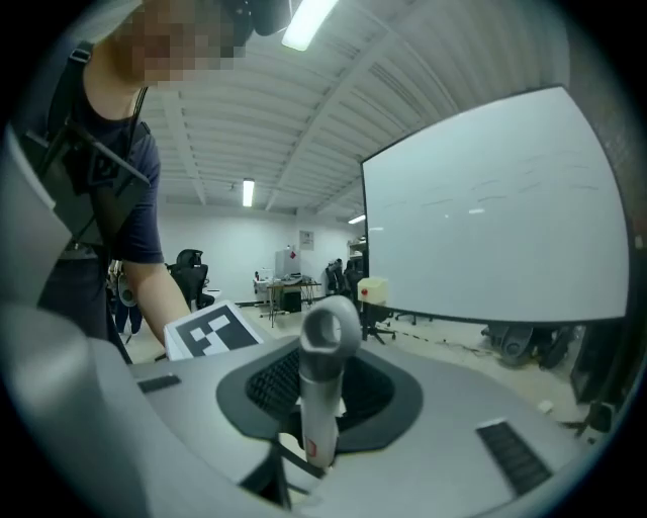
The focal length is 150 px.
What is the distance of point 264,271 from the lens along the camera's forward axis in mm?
3193

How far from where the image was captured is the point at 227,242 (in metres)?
3.668

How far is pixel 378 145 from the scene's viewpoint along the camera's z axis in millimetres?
1970

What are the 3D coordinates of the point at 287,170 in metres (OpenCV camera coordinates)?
(-0.615, -1.507, 2.425)

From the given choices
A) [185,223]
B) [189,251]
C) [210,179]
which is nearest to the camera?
[189,251]

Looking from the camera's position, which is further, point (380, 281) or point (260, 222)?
point (260, 222)

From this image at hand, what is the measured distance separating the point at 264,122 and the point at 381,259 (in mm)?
2172

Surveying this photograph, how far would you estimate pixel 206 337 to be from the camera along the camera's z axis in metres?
0.094

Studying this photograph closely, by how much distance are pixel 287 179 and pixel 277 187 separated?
275 mm

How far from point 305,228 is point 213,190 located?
268.3 centimetres

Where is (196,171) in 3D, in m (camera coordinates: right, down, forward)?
(-2.369, -1.597, 2.145)

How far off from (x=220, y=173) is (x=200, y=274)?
7.364 feet

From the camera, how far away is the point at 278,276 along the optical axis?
3.933 m

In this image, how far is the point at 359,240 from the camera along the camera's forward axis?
473.9 cm

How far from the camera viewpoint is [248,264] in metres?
3.847

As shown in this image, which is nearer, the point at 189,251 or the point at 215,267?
the point at 189,251

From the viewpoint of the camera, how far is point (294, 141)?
75.36 inches
